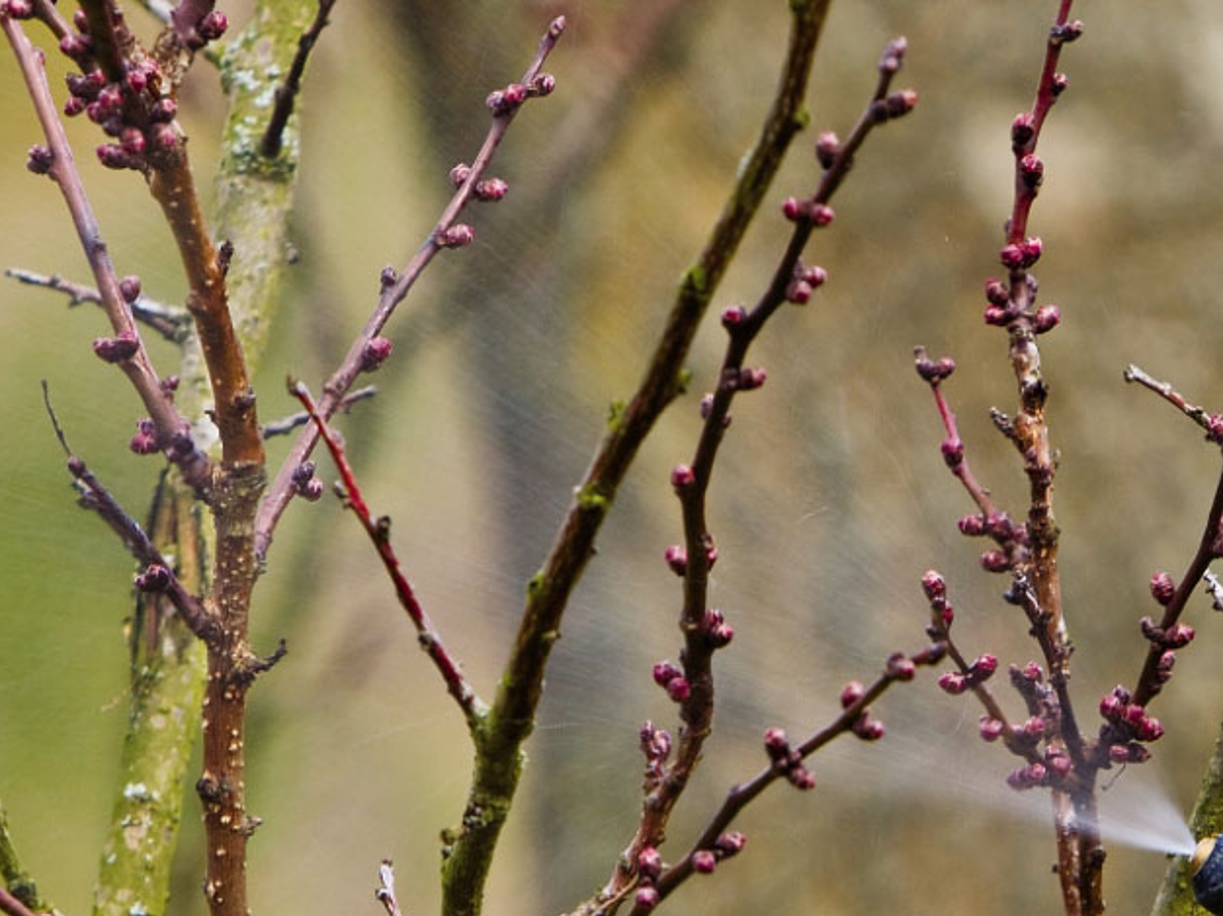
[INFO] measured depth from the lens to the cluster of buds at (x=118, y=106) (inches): 21
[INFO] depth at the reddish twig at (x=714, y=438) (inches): 21
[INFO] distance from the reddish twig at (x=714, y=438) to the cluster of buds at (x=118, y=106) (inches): 5
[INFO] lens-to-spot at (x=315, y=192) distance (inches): 32
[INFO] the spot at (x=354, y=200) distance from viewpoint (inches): 32
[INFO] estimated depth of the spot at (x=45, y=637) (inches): 32
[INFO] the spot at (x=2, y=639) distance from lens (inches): 31
